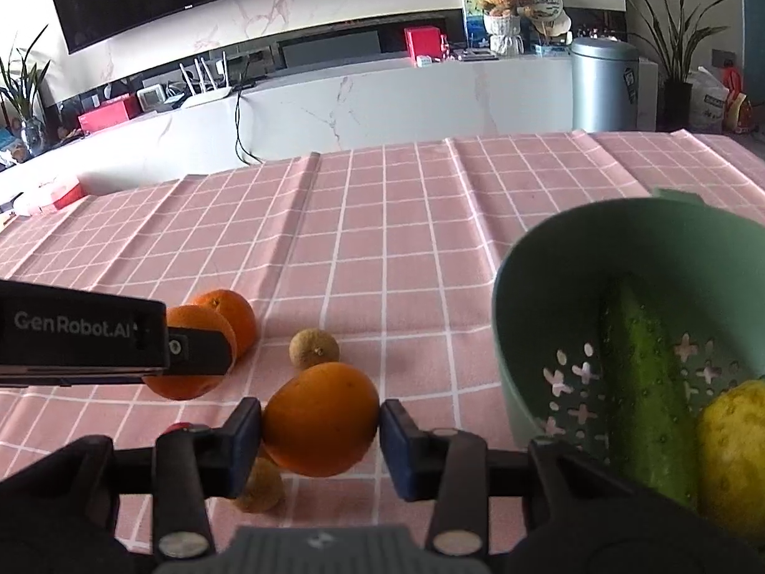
Q1. What width must the gripper clear to close on the smooth orange fruit?
A1. Best guess: 3.1 centimeters.

Q2. I need to know which of the pink checked tablecloth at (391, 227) and the green colander bowl is farther from the camera.
A2. Probably the pink checked tablecloth.

Q3. What is the depth value of the cucumber?
A3. That's 14.9 centimeters.

